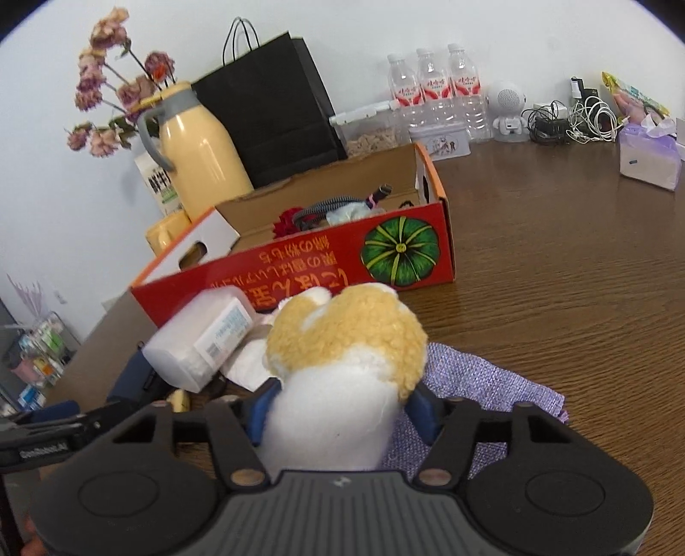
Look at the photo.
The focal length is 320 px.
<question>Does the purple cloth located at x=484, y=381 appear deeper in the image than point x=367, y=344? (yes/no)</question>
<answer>Yes.</answer>
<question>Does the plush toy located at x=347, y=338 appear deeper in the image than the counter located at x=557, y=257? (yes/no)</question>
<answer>No.</answer>
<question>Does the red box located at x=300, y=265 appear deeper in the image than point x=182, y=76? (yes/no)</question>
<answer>No.</answer>
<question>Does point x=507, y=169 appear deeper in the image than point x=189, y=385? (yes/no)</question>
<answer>Yes.</answer>
